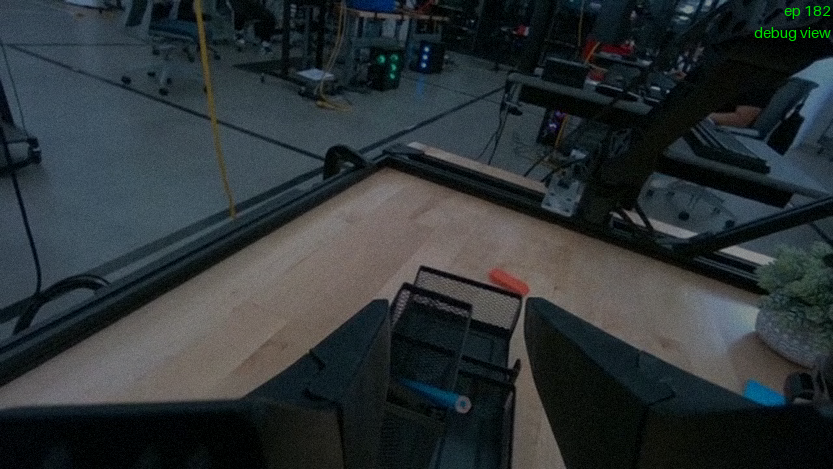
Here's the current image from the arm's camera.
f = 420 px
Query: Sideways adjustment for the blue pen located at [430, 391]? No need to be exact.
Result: 5 mm left
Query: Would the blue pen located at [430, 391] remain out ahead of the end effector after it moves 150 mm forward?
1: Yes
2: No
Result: 2
